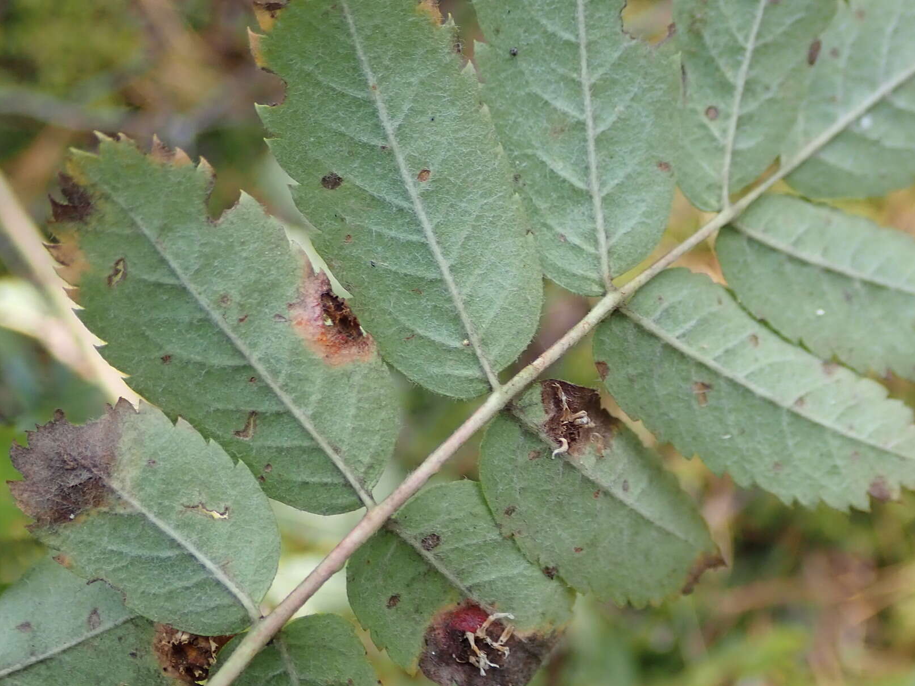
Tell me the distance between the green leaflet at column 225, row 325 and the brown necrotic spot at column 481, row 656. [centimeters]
3.9
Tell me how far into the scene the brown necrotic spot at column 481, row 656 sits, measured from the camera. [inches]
4.4
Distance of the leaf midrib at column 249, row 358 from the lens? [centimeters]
10.6
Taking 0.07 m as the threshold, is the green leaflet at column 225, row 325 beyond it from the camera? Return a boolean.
True
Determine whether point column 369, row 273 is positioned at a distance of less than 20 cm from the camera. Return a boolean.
True
